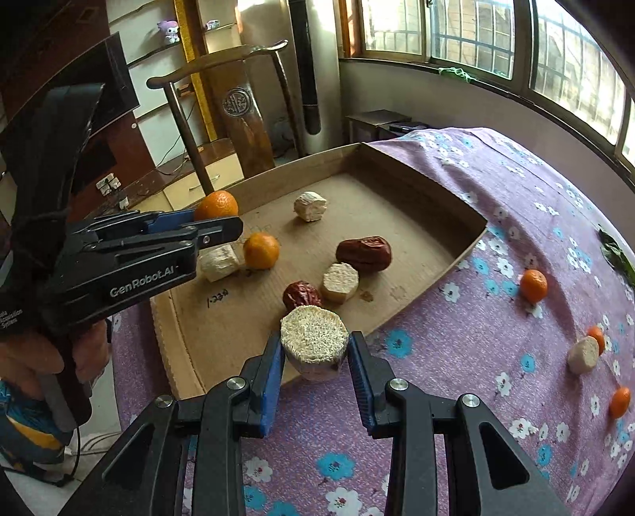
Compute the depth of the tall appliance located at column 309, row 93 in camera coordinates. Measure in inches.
~56.5 inches
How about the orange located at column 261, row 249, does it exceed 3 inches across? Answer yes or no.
no
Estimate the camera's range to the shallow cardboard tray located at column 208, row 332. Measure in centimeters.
~19.0 centimeters
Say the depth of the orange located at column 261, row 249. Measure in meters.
~0.203 meters
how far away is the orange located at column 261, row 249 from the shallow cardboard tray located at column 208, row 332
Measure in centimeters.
~8.5 centimeters
